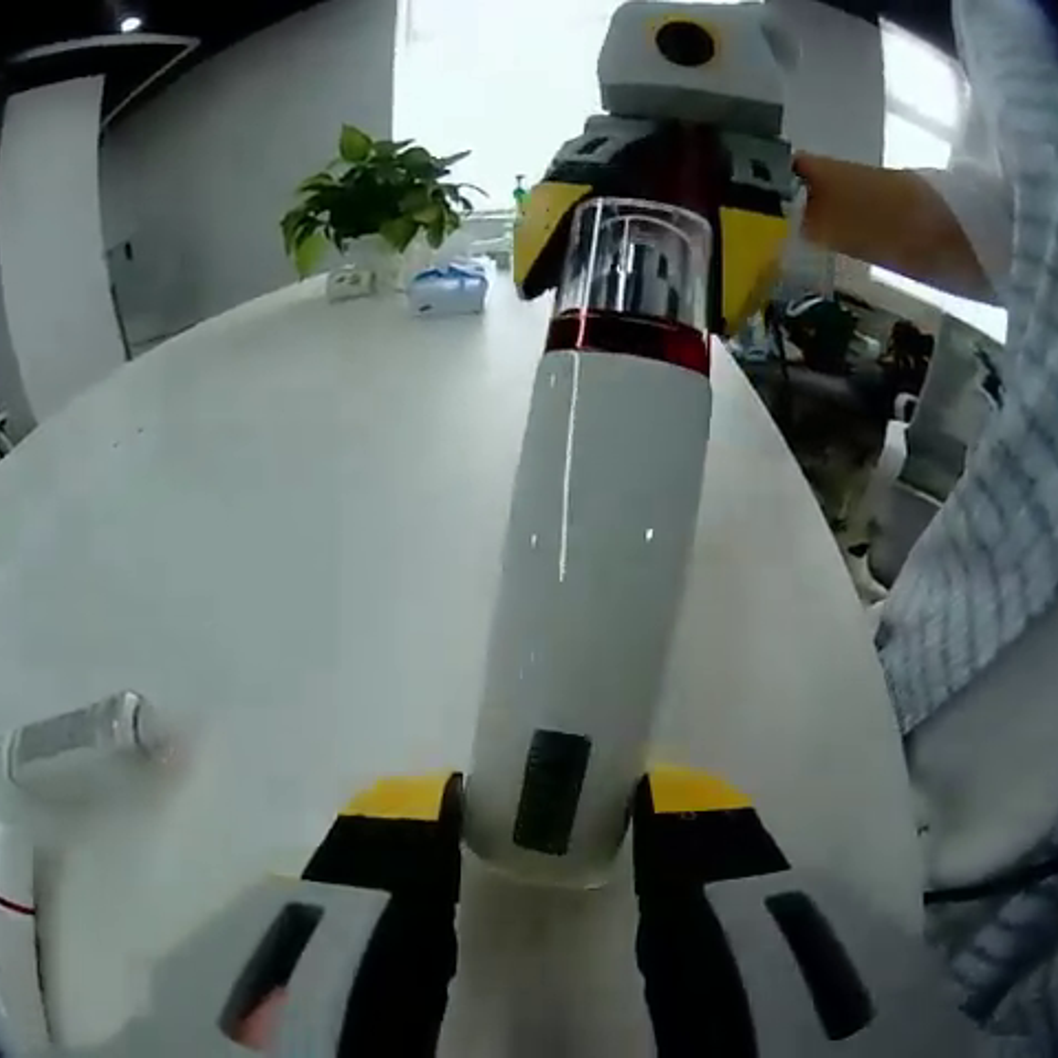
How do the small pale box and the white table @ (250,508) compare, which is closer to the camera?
the white table
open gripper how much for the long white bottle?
0.04 m
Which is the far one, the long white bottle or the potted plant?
the potted plant
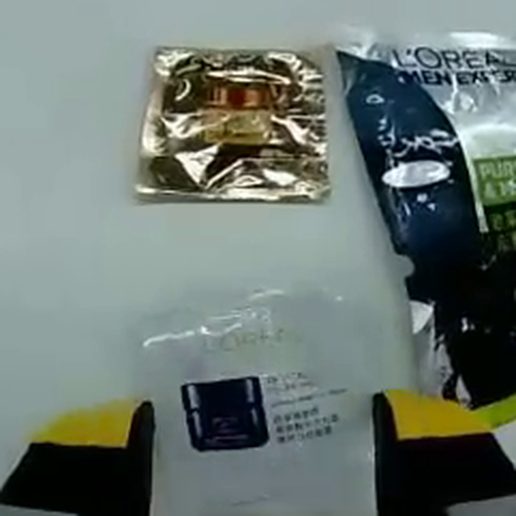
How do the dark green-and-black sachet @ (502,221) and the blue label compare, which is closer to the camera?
the blue label
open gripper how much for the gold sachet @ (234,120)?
0.07 m
